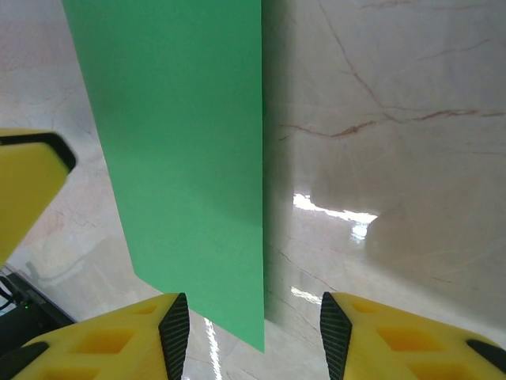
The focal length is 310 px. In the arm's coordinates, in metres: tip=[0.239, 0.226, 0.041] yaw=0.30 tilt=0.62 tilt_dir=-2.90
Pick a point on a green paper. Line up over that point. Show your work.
Green paper: pixel (171, 67)
Where the gripper would land: (304, 253)
Gap right in the picture: about -0.058 m
Gap up in the picture: about 0.065 m
Picture right, in the arm's axes = (cos(yaw), sin(yaw)) = (cos(0.30), sin(0.30)) = (0.955, 0.296)
Picture up, in the arm's axes = (-sin(yaw), cos(yaw)) = (-0.296, 0.955)
Move = gap right * picture right + gap up * picture up = -0.058 * (0.955, 0.296) + 0.065 * (-0.296, 0.955) = (-0.075, 0.045) m
Goal = tip + move = (0.239, 0.226) + (-0.075, 0.045) = (0.164, 0.271) m
Distance to move = sqrt((-0.075)^2 + 0.045^2) = 0.087 m
Already lined up (within 0.02 m)? 0.087 >= 0.02, so no
